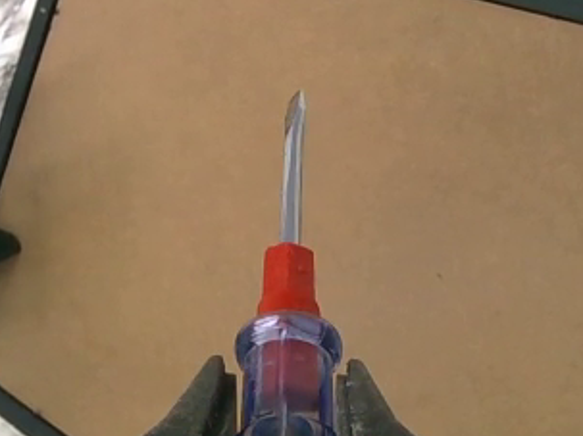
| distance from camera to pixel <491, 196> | 0.34 m |
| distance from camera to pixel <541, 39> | 0.34 m |
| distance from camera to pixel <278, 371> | 0.13 m |
